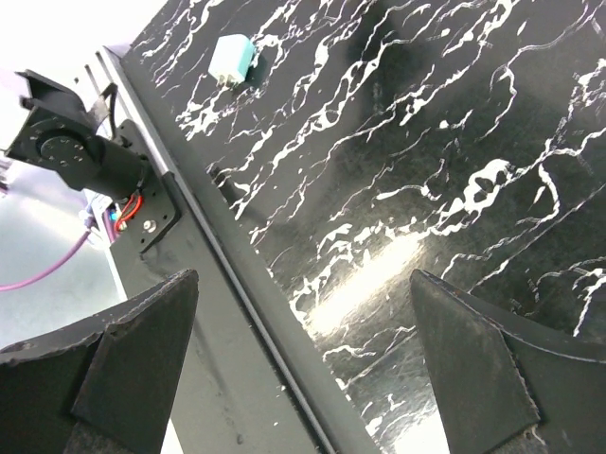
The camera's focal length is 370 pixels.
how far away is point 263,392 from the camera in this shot 31.0 cm.
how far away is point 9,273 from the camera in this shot 56.0 cm.
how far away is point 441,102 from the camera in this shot 30.5 cm.
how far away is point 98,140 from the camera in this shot 38.1 cm.
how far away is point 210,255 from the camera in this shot 37.8 cm.
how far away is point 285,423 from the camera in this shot 29.4 cm.
